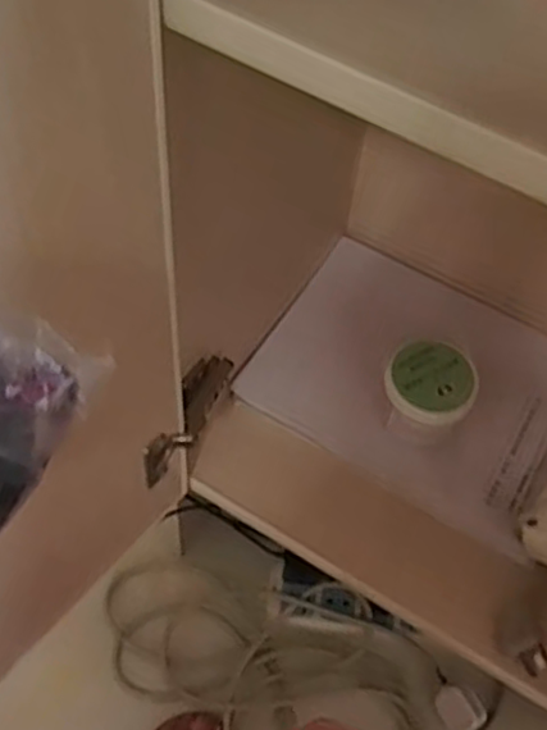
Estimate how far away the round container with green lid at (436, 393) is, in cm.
70.0
